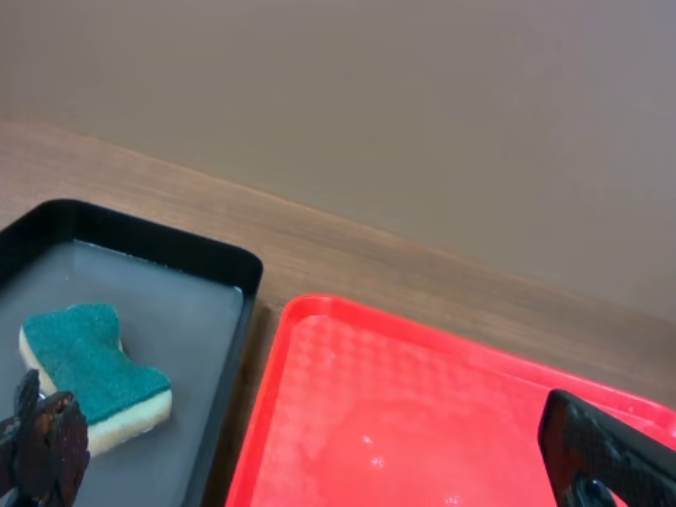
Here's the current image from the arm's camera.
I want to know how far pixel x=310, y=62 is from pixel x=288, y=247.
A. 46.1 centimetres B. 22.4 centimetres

B. 22.4 centimetres

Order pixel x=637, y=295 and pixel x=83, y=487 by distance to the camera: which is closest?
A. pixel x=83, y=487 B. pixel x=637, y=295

A. pixel x=83, y=487

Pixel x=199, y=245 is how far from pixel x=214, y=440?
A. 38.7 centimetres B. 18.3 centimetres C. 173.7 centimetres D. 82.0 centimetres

B. 18.3 centimetres

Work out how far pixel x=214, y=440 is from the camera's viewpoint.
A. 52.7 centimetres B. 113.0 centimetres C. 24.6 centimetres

C. 24.6 centimetres

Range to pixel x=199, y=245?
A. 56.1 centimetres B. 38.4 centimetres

B. 38.4 centimetres

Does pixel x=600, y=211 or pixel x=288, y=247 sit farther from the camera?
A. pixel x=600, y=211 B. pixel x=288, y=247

A. pixel x=600, y=211

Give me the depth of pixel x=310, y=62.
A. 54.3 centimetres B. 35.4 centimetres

A. 54.3 centimetres

